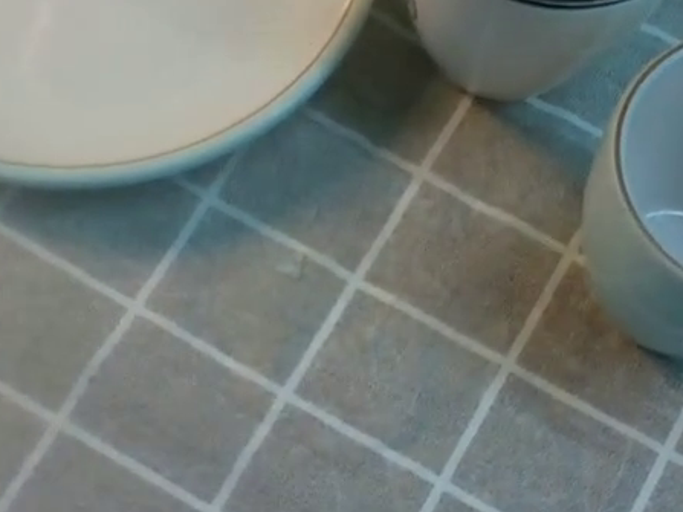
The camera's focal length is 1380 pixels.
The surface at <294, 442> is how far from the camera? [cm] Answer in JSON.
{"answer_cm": 37.0}
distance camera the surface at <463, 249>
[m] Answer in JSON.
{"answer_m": 0.393}
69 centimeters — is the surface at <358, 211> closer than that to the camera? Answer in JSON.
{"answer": true}
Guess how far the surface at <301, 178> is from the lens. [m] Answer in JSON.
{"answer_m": 0.398}
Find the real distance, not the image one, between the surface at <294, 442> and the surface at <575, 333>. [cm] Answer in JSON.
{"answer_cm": 8.5}
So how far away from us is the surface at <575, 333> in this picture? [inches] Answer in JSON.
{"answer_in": 15.2}
